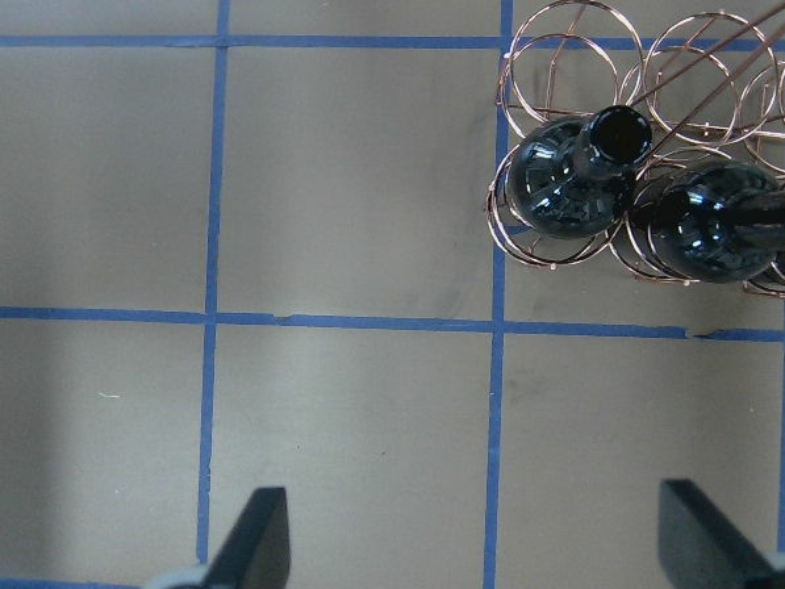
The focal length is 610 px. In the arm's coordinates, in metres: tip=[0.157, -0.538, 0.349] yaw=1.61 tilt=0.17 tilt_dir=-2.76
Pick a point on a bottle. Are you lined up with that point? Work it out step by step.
Bottle: at (568, 184)
Where the gripper would land: (464, 369)
Offset right in the picture ≈ 0.058 m
Offset up in the picture ≈ 0.114 m
Picture right, in the arm's axes = (cos(yaw), sin(yaw)) = (cos(1.61), sin(1.61)) = (-0.039, 0.999)
Picture up, in the arm's axes = (-sin(yaw), cos(yaw)) = (-0.999, -0.039)
Move = offset right × picture right + offset up × picture up = 0.058 × (-0.039, 0.999) + 0.114 × (-0.999, -0.039) = (-0.116, 0.053) m
Target = tip + move = (0.157, -0.538) + (-0.116, 0.053) = (0.041, -0.485) m
Length of the move = √((-0.116)² + 0.053²) = 0.128 m
Lined up (within 0.02 m)? 0.128 ≥ 0.02, so no
